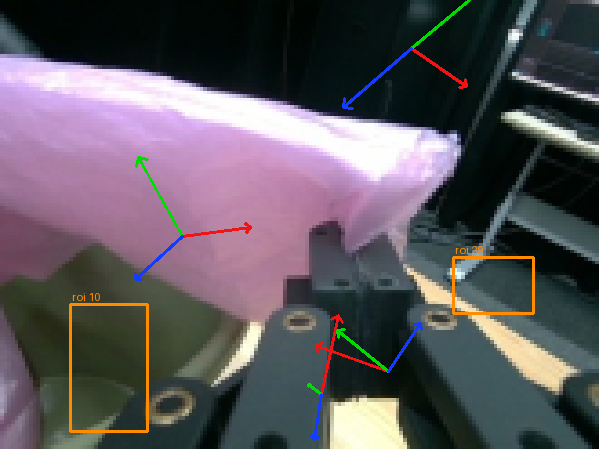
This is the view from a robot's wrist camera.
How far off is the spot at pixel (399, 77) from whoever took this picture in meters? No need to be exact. 1.7
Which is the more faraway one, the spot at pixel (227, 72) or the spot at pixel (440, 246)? spot at pixel (440, 246)
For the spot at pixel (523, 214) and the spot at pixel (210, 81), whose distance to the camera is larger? spot at pixel (523, 214)
